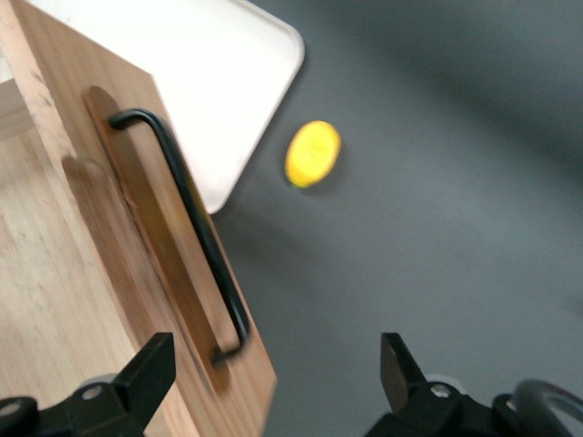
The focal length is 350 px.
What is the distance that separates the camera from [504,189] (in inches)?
17.08

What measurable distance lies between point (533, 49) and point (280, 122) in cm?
31.1

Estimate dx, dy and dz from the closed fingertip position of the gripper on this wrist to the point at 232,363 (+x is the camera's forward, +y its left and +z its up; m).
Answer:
(0.062, 0.029, -0.036)

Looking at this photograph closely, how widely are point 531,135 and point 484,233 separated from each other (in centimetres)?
13.1

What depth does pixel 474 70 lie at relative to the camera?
41.8cm

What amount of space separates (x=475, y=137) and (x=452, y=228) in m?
0.115

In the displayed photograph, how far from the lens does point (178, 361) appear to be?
0.168m

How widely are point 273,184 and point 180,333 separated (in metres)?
0.308

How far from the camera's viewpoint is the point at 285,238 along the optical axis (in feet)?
1.569

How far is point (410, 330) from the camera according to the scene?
18.71 inches

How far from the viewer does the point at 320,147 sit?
41.7cm

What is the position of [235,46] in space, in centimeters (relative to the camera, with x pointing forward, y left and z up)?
(44.5, 7.7, 22.0)

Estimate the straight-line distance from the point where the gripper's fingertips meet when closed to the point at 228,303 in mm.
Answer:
40

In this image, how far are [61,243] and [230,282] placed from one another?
6.46 inches

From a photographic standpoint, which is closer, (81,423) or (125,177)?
(81,423)

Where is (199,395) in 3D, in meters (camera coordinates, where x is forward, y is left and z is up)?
(0.175, 0.048, -0.089)

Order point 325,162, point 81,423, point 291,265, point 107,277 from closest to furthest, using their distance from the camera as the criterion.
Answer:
point 81,423 → point 107,277 → point 325,162 → point 291,265

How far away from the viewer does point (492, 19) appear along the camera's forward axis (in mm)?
408

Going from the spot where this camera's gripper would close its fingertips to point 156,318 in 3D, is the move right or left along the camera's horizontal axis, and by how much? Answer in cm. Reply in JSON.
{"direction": "left", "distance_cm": 5.9}

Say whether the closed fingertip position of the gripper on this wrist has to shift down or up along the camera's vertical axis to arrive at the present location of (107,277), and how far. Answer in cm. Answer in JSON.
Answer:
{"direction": "up", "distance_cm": 2.7}

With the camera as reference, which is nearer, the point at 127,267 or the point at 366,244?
the point at 127,267

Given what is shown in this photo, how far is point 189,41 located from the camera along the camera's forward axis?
451 mm

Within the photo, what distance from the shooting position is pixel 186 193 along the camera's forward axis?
184 mm

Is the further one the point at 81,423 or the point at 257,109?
the point at 257,109

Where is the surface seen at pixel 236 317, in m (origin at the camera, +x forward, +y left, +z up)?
(0.184, 0.031, -0.052)

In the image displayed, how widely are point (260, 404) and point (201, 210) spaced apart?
0.479ft

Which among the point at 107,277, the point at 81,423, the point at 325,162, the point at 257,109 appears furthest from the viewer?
the point at 257,109
